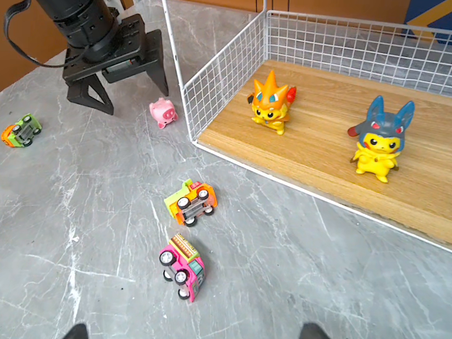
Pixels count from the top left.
[INFO] farther object (the pink car near (184,270) | the pink pig): pink pig
[INFO] true width of the pink car near (184,270) (inches): 1.8
